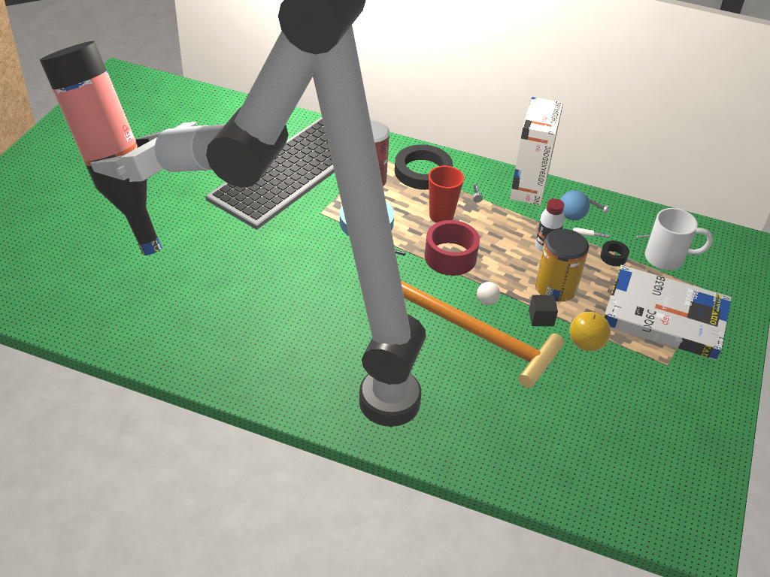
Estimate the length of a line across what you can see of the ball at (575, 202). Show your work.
Real size ≈ 5.5 cm
Edges: (572, 190), (579, 219)
Size in pixels = √((579 − 572)² + (219 − 190)²) = 30 px
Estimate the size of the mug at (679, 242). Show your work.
Real size ≈ 10.7 cm
Edges: (670, 270), (689, 213)
Size in pixels = √((689 − 670)² + (270 − 213)²) = 60 px
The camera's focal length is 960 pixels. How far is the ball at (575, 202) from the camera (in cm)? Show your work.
Distance from the camera = focal length × real size / size in pixels = 960 × 5.5 / 30 = 176.0 cm
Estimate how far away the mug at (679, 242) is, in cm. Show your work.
Distance from the camera = focal length × real size / size in pixels = 960 × 10.7 / 60 = 171.2 cm
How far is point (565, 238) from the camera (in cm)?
162.4
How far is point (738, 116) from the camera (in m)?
2.030
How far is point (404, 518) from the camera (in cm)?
212.8
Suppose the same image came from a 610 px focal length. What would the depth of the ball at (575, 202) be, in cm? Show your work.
Distance from the camera = focal length × real size / size in pixels = 610 × 5.5 / 30 = 111.8 cm
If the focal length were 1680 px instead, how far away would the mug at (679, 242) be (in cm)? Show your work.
Distance from the camera = focal length × real size / size in pixels = 1680 × 10.7 / 60 = 299.6 cm
